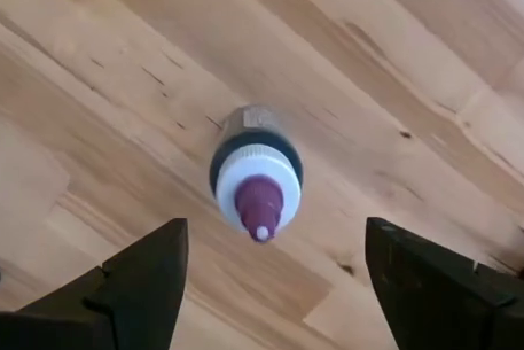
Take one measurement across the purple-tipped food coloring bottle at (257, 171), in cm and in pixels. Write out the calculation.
Real span: about 3.4 cm
Endpoints: (215, 198), (295, 148)
Apparent span = sqrt((295 - 215)^2 + (198 - 148)^2) = 94 px
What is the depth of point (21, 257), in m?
0.246
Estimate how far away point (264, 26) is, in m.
0.196
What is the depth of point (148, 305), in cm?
7.3
